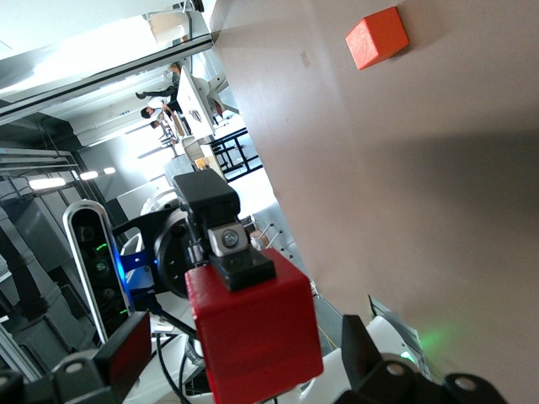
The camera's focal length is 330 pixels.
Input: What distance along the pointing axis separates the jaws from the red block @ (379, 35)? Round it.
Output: ~26 centimetres.
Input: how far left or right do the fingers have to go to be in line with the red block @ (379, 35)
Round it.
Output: 14 centimetres right.
